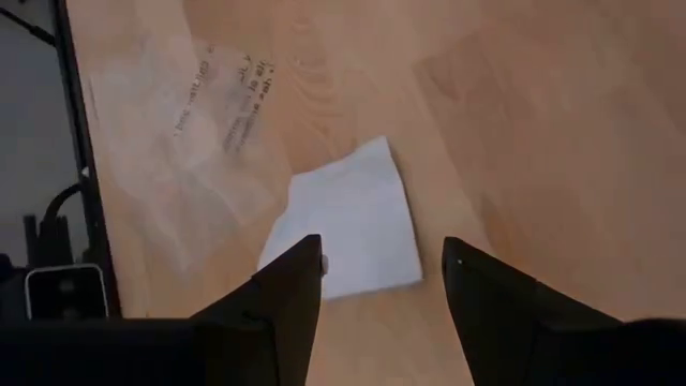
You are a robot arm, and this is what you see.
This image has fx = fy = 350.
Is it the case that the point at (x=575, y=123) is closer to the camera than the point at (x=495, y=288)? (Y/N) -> N.
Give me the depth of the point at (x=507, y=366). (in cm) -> 6.7 centimetres.
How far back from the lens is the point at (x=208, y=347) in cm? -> 4.0 centimetres.
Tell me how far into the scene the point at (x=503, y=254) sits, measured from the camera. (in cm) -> 16.1 centimetres.
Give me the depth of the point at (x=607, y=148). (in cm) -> 14.8 centimetres.
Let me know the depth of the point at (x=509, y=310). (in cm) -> 6.5 centimetres.
